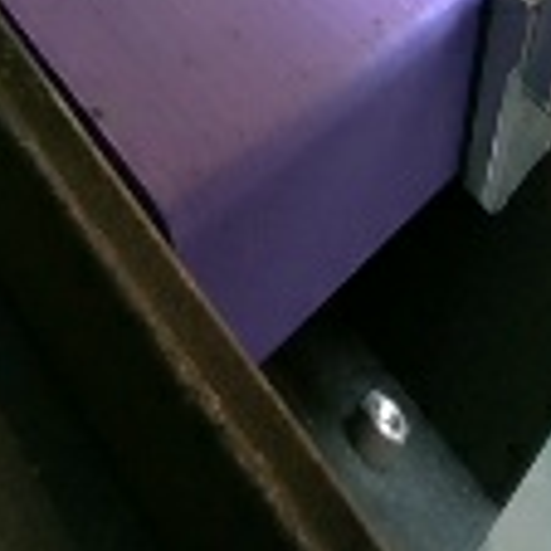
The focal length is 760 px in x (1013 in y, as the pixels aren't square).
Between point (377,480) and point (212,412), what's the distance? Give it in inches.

About 2.9 inches, straight-line.

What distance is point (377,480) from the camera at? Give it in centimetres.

I'd say 13.5 centimetres.

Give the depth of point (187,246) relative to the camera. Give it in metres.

Roughly 0.082 metres.

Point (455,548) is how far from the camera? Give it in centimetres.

Looks like 13.6 centimetres.

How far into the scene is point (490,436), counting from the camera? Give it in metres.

Around 0.155 metres.

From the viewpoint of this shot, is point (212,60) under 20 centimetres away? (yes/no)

yes

